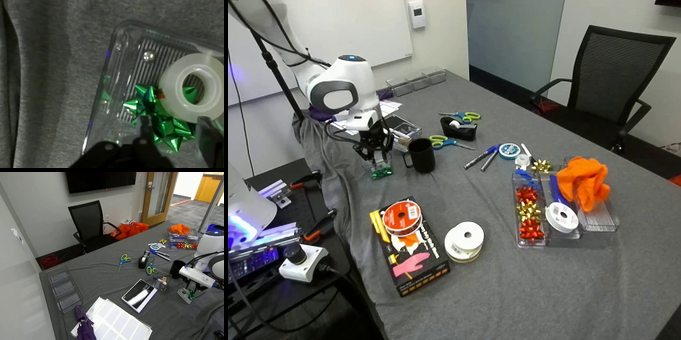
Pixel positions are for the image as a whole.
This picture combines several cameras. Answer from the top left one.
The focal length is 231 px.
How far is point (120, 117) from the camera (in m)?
0.221
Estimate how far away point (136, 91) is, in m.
0.202
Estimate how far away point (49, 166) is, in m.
0.250
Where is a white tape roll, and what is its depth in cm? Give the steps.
Pixel: (218, 93)
Edges: (184, 120), (208, 48)
Apparent size = √((208 - 184)² + (120 - 48)²) = 76 px
Real size ≈ 6.4 cm
Depth = focal length · real size / apparent size = 231 · 6.4 / 76 = 19.5 cm
